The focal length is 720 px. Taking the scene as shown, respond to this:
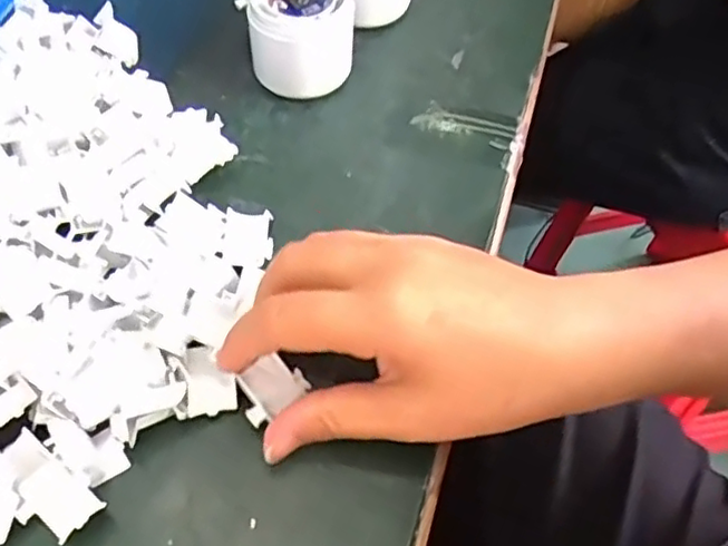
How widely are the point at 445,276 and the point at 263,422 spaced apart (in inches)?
3.89

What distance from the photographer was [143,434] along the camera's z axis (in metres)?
0.291

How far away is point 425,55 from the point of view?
46.3 cm

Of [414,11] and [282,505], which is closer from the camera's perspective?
[282,505]

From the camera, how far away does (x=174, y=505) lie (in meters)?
0.277

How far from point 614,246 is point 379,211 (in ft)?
3.631

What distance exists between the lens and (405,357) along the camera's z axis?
25.9cm

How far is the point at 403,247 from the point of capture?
0.898 ft

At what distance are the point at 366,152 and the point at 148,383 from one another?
0.177 meters

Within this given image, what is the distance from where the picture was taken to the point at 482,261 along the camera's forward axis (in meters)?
0.286

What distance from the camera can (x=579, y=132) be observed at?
75.4 cm

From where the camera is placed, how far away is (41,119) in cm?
35.9

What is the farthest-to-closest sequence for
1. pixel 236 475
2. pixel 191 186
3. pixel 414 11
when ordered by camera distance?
pixel 414 11 > pixel 191 186 > pixel 236 475

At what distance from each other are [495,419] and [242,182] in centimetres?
19.2

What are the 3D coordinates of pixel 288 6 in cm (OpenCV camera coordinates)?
(-4.2, -14.4, 39.2)

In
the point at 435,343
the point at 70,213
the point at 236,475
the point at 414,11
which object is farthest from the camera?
the point at 414,11

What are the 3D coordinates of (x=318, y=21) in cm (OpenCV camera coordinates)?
(-2.5, -13.5, 38.9)

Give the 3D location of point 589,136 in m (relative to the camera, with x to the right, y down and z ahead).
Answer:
(0.229, -0.139, 0.757)

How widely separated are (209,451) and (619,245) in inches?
48.32

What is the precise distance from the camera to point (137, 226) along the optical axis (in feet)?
1.122

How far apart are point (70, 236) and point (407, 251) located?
0.534 feet

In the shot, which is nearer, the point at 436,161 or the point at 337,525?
the point at 337,525

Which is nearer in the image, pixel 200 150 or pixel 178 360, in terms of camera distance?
pixel 178 360
